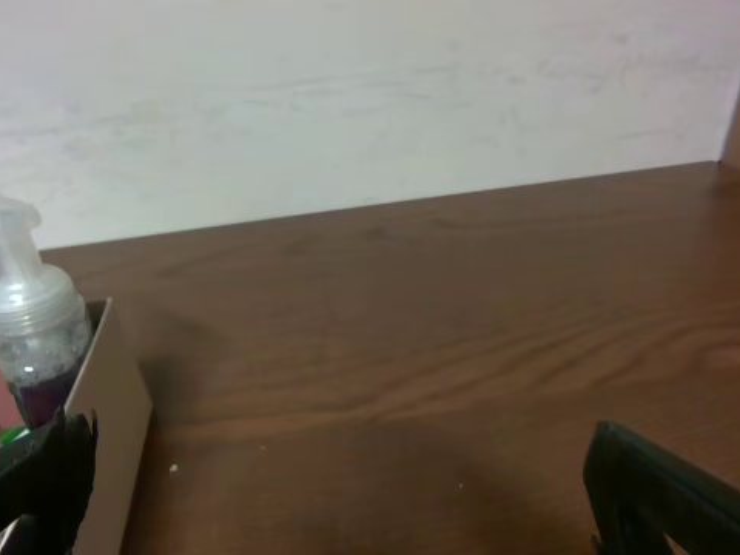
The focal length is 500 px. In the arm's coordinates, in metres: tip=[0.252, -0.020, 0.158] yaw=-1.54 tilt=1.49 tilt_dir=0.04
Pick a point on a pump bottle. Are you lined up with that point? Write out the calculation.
Pump bottle: pixel (25, 333)
Going straight down, the gripper lands: below the picture
Gap right in the picture ≈ -0.159 m
Gap up in the picture ≈ 0.129 m
Picture right, in the arm's axes = (cos(yaw), sin(yaw)) = (cos(-1.54), sin(-1.54)) = (0.031, -1.000)
Picture up, in the arm's axes = (-sin(yaw), cos(yaw)) = (1.000, 0.031)
Move = gap right × picture right + gap up × picture up = -0.159 × (0.031, -1.000) + 0.129 × (1.000, 0.031) = (0.124, 0.163) m
New position = tip + move = (0.252, -0.020) + (0.124, 0.163) = (0.376, 0.143) m
Length of the move = √(0.124² + 0.163²) = 0.205 m
Lined up (within 0.02 m)? 0.205 ≥ 0.02, so no
